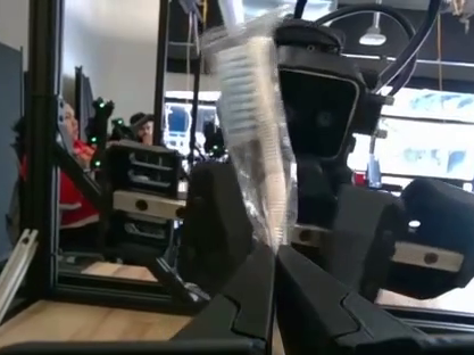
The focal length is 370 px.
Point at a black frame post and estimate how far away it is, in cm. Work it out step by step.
Pixel: (38, 158)
Endpoints: (25, 148), (54, 149)
Span in the image = √((54 - 25)² + (149 - 148)²) = 29 px
Actual span ≈ 4.0 cm
Distance from the camera = focal length · actual span / span in the image = 370 · 4.0 / 29 = 51.0 cm
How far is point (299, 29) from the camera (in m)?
0.214
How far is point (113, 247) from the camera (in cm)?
19.0
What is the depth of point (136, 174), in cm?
18.5
